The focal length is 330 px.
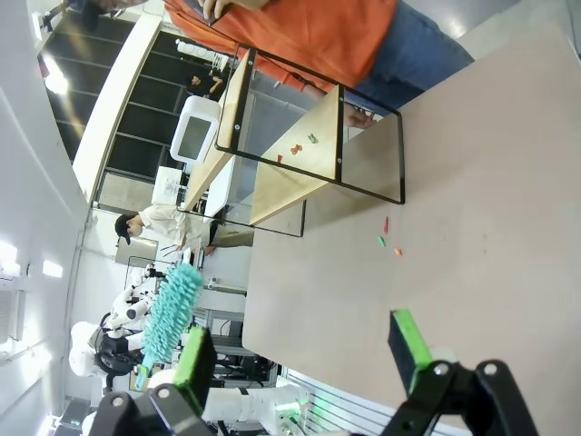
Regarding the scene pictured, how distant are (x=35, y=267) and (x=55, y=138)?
59.14 inches

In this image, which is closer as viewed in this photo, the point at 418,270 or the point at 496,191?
the point at 496,191

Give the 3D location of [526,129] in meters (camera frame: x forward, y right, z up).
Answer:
(0.371, 0.341, 0.138)

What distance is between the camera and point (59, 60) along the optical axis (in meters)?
4.56

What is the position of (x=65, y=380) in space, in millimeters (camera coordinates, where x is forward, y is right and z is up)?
(4506, -4174, -2881)

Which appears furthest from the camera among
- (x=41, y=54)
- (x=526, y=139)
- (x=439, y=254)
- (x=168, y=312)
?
(x=41, y=54)

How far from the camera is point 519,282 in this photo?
1.149 ft

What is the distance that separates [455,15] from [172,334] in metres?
1.90

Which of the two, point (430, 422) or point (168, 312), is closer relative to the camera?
point (430, 422)

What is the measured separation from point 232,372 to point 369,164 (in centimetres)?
240.8

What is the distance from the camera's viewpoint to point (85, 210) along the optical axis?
4829 mm

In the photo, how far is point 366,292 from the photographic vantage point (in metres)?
0.64

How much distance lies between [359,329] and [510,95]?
1.687 feet

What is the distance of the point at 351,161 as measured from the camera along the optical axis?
78.0 centimetres

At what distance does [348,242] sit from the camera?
728mm

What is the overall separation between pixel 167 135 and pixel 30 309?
148.69 inches

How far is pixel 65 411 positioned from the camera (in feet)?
13.25

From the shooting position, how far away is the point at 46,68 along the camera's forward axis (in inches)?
163.81

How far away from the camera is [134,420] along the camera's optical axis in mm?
86

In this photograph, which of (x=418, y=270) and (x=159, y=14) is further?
(x=159, y=14)

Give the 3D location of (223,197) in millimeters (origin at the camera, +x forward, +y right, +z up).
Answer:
(1936, -407, 163)

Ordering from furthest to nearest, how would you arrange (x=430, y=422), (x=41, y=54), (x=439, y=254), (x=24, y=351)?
(x=41, y=54) → (x=24, y=351) → (x=439, y=254) → (x=430, y=422)

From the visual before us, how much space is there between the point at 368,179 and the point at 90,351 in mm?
923
